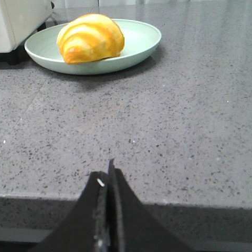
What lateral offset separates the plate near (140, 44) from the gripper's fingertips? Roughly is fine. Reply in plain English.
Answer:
To be in line with the plate near (140, 44), the fingertips should slide 5 cm to the right.
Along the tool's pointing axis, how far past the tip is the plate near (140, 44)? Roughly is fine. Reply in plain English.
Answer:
For the fingertips to be even with the plate near (140, 44), the arm must advance 32 cm.
